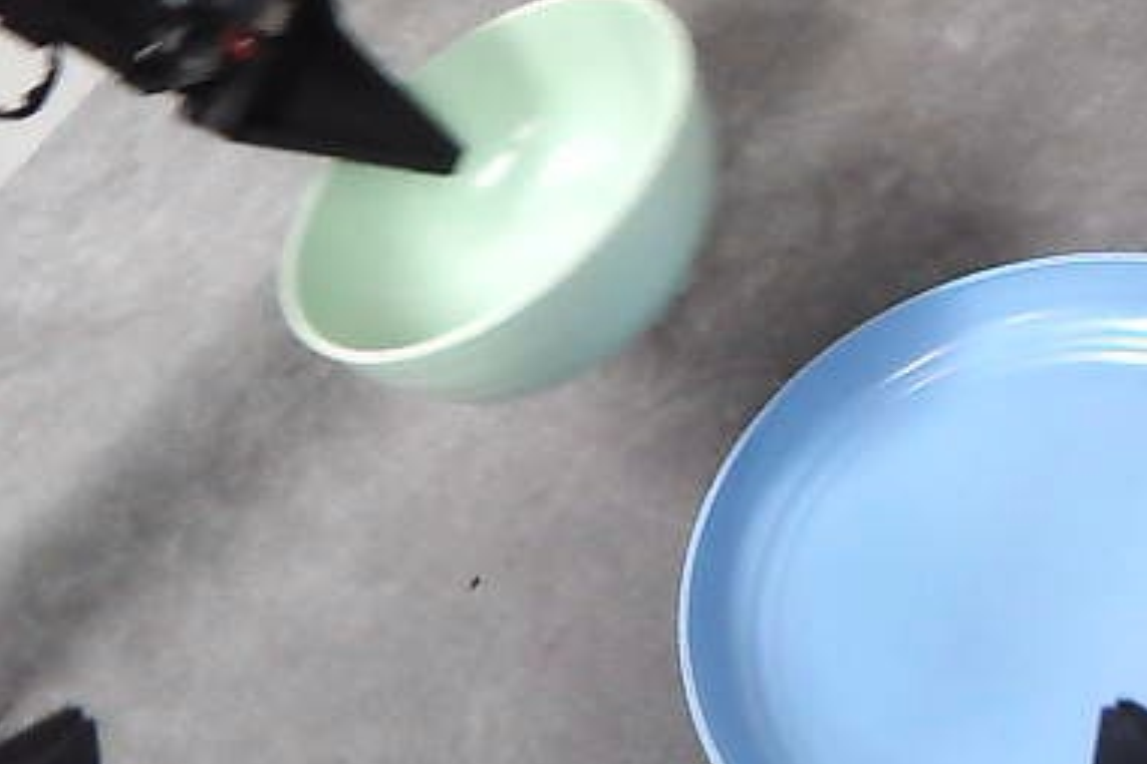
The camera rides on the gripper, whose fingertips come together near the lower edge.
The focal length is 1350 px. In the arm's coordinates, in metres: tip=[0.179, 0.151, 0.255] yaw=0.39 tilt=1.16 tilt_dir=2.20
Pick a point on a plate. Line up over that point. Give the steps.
Plate: at (1103, 591)
Spot straight below the gripper: below the image
Offset right in the image ≈ 0.031 m
Offset up in the image ≈ 0.145 m
Image right, in the arm's axes = (cos(yaw), sin(yaw)) = (cos(0.39), sin(0.39)) = (0.925, 0.380)
Image up, in the arm's axes = (-sin(yaw), cos(yaw)) = (-0.380, 0.925)
Move = offset right × image right + offset up × image up = 0.031 × (0.925, 0.380) + 0.145 × (-0.380, 0.925) = (-0.026, 0.146) m
New position = tip + move = (0.179, 0.151) + (-0.026, 0.146) = (0.153, 0.297) m
Distance to move = √((-0.026)² + 0.146²) = 0.148 m
Already lined up (within 0.02 m)? 0.148 ≥ 0.02, so no
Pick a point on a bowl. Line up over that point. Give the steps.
Bowl: at (498, 203)
Spot straight below the gripper: below the image
Offset right in the image ≈ -0.112 m
Offset up in the image ≈ 0.293 m
Image right, in the arm's axes = (cos(yaw), sin(yaw)) = (cos(0.39), sin(0.39)) = (0.925, 0.380)
Image up, in the arm's axes = (-sin(yaw), cos(yaw)) = (-0.380, 0.925)
Move = offset right × image right + offset up × image up = -0.112 × (0.925, 0.380) + 0.293 × (-0.380, 0.925) = (-0.215, 0.228) m
New position = tip + move = (0.179, 0.151) + (-0.215, 0.228) = (-0.036, 0.379) m
Distance to move = √((-0.215)² + 0.228²) = 0.313 m
Already lined up (within 0.02 m)? 0.313 ≥ 0.02, so no
